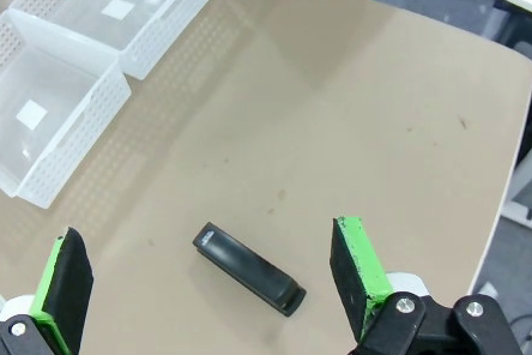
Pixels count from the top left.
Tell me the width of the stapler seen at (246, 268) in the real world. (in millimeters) 32 mm
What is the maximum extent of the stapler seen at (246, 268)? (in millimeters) 119 mm
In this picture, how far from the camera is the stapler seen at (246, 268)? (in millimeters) 390 mm
